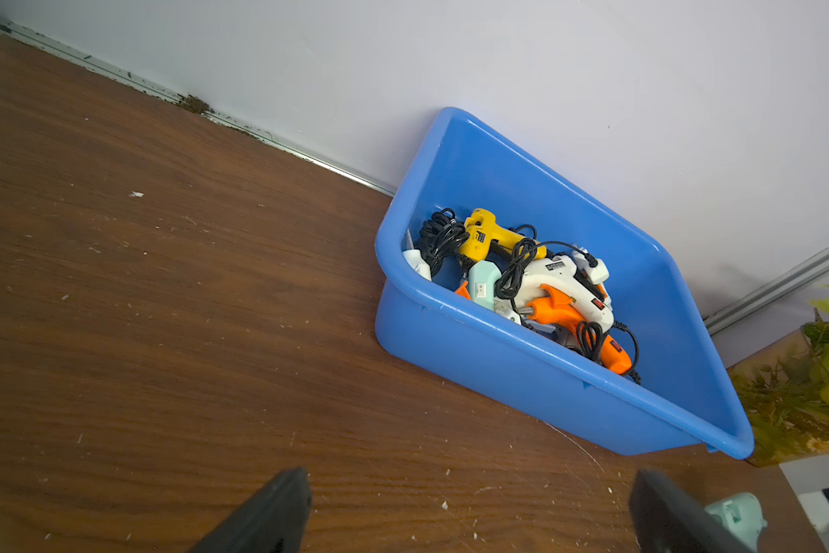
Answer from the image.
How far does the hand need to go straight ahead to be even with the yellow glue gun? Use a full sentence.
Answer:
Depth-wise, along the approach, the yellow glue gun lies in front of the fingers by 13.1 inches.
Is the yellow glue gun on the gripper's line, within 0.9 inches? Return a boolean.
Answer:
False
